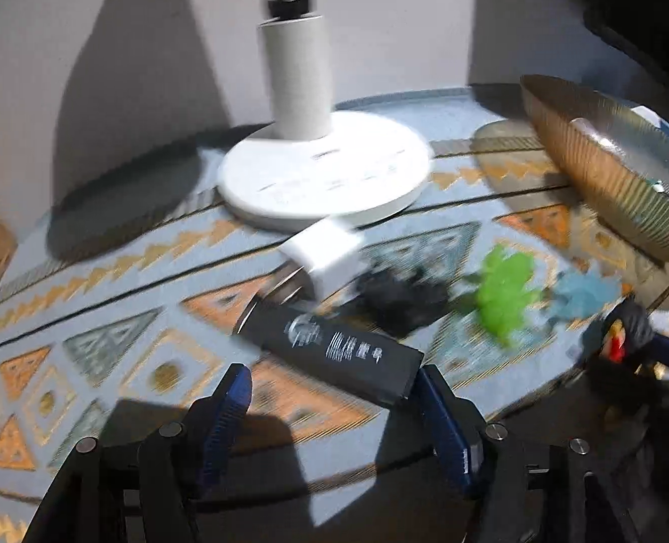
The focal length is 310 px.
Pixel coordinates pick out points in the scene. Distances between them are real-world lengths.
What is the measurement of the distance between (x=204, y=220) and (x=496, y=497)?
21.5 centimetres

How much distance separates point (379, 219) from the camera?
0.177 m

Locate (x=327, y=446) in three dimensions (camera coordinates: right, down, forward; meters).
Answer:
(-0.002, 0.067, 0.106)

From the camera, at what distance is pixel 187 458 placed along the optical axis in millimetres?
62

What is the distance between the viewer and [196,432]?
0.231 feet

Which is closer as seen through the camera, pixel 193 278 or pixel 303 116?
pixel 193 278

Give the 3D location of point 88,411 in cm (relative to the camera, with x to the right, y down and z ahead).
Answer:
(-13.2, 7.3, 11.3)

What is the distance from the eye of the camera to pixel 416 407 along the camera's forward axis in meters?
0.113

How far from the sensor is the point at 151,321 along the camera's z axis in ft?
0.486

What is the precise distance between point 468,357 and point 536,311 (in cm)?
5.0

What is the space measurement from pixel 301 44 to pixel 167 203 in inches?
6.21

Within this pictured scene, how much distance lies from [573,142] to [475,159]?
97 millimetres

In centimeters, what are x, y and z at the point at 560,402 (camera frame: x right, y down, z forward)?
(10.4, 5.8, 10.4)

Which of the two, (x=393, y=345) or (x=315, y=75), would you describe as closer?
(x=393, y=345)

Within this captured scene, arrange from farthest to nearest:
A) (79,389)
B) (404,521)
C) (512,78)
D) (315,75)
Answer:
(512,78) → (315,75) → (79,389) → (404,521)

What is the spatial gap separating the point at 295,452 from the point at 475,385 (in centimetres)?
8.0

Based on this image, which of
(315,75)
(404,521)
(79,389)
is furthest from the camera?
(315,75)

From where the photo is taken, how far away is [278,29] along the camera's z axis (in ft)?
0.513

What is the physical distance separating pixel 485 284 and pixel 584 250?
0.342ft

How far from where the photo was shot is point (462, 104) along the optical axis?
297mm

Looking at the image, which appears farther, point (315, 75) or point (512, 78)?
point (512, 78)

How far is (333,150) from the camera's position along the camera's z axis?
21.2cm

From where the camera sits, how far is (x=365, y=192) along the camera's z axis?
0.177 m
